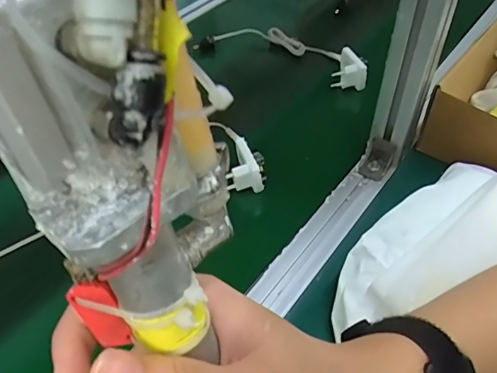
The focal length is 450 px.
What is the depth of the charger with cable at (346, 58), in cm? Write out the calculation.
Endpoints: (206, 37), (366, 80)
Real size ~ 25.5 cm
Size in pixels = sqrt((366 - 206)**2 + (80 - 37)**2) = 166 px
Depth = focal length * real size / size in pixels = 450 * 25.5 / 166 = 69.1 cm
